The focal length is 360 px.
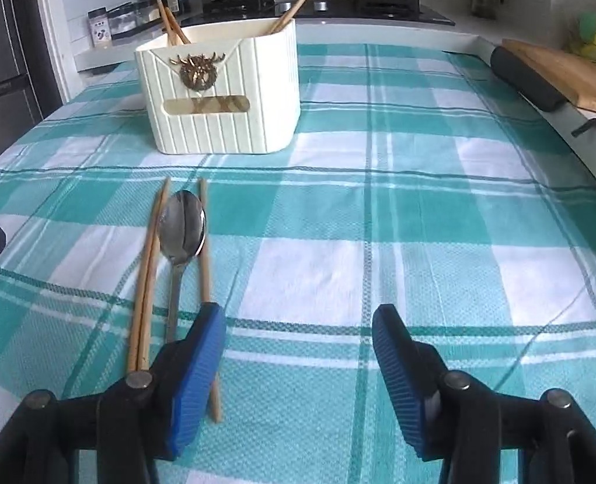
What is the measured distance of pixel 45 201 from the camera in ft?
1.09

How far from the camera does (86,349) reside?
200mm

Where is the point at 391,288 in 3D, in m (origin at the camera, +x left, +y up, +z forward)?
(-0.062, -0.031, 0.230)

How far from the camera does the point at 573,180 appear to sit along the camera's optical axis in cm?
30.6

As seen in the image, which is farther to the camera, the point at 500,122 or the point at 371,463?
the point at 500,122

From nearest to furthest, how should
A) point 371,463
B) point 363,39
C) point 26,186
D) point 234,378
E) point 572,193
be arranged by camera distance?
1. point 371,463
2. point 234,378
3. point 572,193
4. point 26,186
5. point 363,39

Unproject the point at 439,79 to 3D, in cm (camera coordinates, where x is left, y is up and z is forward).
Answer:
(-24.2, 27.1, 52.8)

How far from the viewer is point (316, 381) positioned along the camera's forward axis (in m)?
0.19

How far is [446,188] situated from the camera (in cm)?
30.7

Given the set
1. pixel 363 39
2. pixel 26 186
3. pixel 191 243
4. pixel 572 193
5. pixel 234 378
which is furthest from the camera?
pixel 363 39

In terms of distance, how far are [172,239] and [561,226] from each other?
13.02 inches

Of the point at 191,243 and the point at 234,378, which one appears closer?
the point at 234,378

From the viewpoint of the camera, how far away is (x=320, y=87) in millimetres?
508

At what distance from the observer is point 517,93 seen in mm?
488

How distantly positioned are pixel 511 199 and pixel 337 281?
7.50 inches

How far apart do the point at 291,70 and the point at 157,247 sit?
23.6 centimetres

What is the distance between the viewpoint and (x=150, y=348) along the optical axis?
20.4 cm

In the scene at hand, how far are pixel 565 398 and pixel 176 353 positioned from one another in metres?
0.10

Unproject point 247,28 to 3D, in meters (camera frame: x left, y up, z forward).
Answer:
(0.062, 0.259, 0.379)

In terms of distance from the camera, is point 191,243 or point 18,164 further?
point 18,164

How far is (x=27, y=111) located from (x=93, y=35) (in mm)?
321

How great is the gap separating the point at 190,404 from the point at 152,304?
16.6 centimetres

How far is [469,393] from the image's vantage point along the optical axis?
0.07 metres
